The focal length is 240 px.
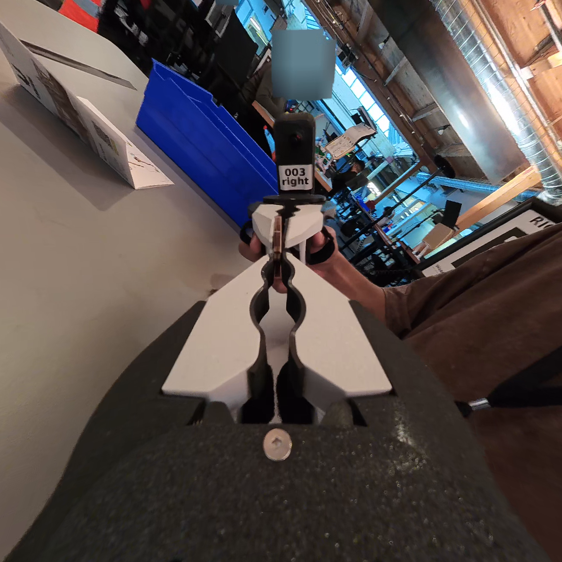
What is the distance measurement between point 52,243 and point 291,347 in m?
0.231

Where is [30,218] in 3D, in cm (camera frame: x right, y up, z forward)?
(-20.5, 5.1, 19.3)

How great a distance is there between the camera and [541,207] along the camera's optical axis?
530mm

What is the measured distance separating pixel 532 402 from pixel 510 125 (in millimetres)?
4236

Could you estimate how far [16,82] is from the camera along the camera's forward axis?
0.275 m

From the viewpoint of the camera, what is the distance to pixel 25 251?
0.176 m

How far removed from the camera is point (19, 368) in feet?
0.453

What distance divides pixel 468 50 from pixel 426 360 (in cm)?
405.3

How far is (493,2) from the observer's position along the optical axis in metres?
2.647

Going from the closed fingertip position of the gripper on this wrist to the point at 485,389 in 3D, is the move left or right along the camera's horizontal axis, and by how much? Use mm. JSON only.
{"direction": "right", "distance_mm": 220}

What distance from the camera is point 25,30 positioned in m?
0.350

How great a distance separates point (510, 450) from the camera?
0.213 meters

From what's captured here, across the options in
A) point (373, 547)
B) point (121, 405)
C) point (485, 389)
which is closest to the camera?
point (373, 547)

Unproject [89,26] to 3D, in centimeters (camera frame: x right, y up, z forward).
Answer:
(-103.9, 138.2, 127.9)

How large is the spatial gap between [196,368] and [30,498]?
0.133 meters

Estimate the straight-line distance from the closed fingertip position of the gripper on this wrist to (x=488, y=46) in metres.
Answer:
4.162

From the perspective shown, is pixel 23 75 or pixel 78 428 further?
pixel 23 75

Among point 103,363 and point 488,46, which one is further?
point 488,46

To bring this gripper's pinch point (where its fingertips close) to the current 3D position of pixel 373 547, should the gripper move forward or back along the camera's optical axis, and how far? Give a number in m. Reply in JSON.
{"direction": "back", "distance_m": 0.115}

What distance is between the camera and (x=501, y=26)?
273.6 cm

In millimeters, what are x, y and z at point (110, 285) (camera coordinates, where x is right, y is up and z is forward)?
(-150, -4, 207)

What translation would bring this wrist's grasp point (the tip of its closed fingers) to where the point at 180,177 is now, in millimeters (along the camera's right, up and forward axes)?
(-178, 170, 266)

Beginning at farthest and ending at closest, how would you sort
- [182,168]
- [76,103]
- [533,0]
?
[533,0], [182,168], [76,103]

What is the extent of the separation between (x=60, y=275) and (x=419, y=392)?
9.57 inches

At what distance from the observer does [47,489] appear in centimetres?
11.9

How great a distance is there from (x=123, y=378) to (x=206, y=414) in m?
0.028

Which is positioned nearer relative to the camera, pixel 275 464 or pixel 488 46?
pixel 275 464
